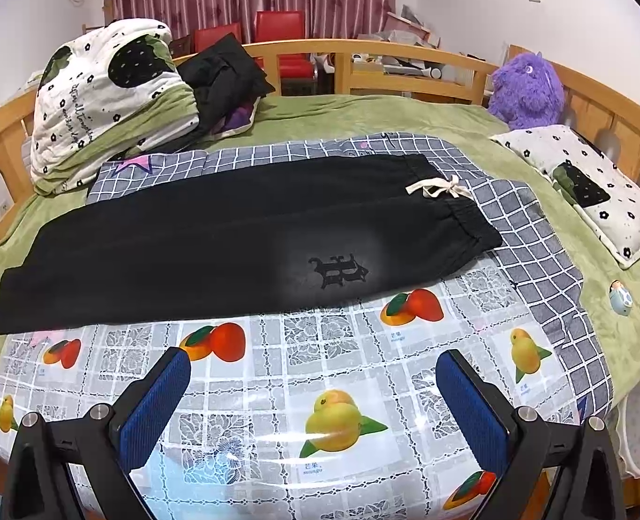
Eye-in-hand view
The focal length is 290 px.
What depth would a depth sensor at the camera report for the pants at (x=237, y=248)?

approx. 38.8 centimetres

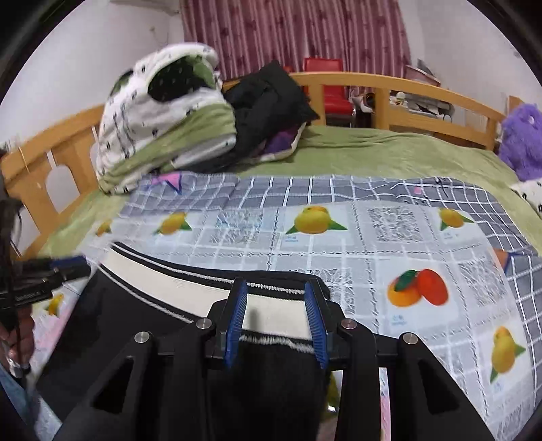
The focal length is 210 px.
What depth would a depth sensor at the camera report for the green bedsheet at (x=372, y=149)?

approx. 55.6 centimetres

